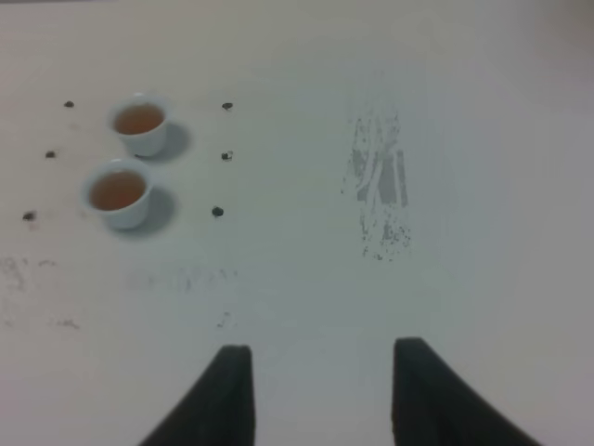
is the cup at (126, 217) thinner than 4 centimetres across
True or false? false
